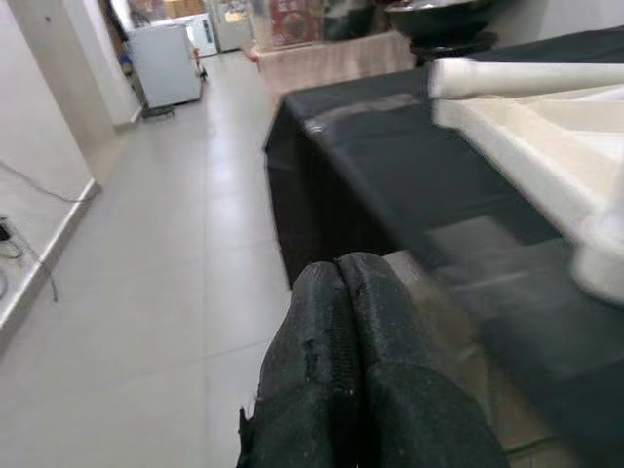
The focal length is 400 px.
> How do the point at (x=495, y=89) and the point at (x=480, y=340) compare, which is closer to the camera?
the point at (x=480, y=340)
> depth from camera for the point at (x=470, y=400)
2.5 inches
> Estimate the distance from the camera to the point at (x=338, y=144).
19.2 inches
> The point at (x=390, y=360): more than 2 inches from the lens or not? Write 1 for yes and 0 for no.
1
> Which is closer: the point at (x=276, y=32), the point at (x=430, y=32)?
the point at (x=430, y=32)
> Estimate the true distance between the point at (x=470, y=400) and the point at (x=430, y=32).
44.7 inches
